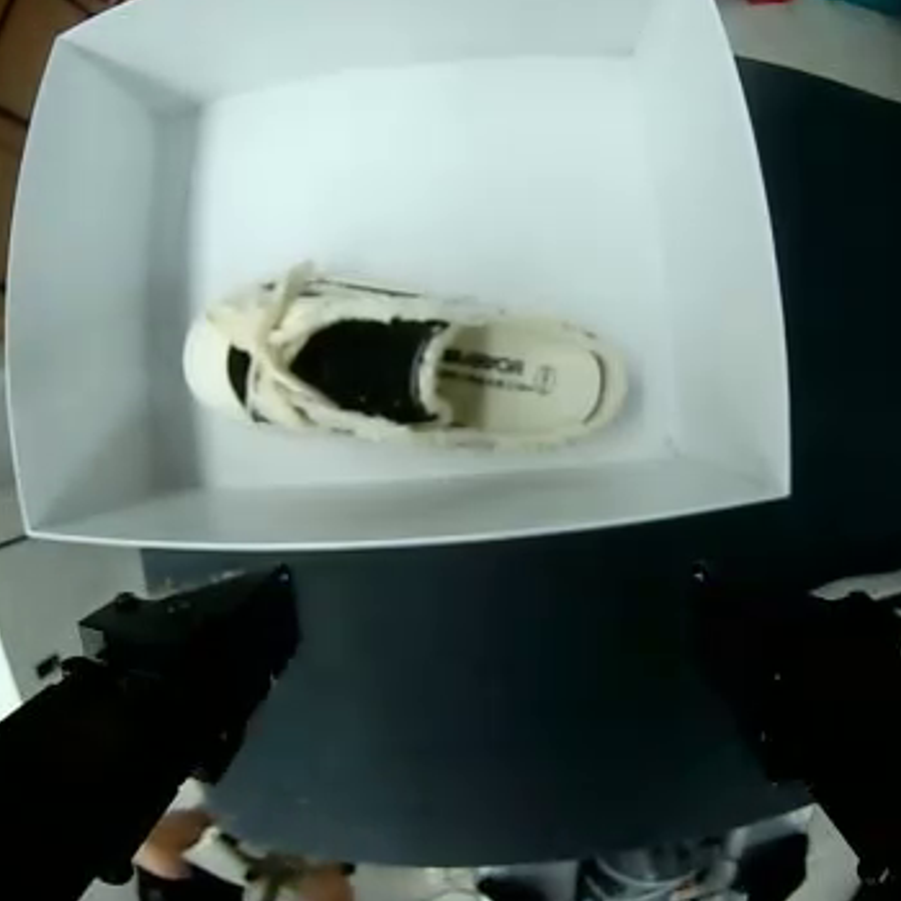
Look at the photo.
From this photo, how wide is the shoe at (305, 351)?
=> 6.9cm wide.
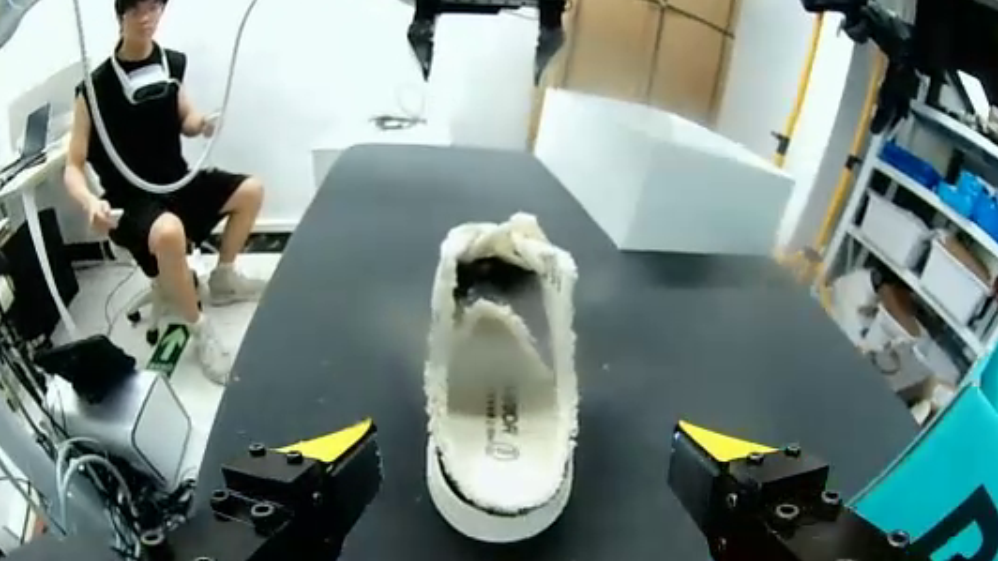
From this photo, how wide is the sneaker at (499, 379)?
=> 8.0cm wide.
